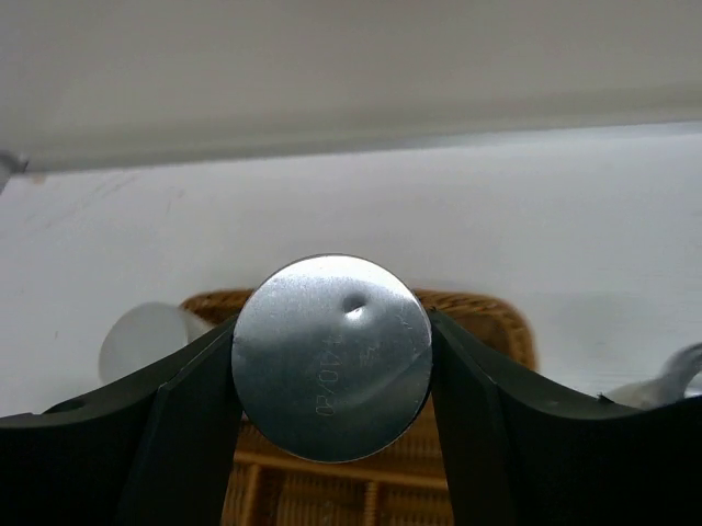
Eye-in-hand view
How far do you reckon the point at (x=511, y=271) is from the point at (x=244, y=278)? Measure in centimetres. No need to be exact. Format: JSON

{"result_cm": 27}

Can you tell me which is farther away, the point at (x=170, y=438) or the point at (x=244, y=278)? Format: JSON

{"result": "point at (x=244, y=278)"}

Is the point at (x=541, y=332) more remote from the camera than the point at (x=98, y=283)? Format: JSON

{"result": false}

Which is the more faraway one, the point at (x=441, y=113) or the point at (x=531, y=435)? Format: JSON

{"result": "point at (x=441, y=113)"}

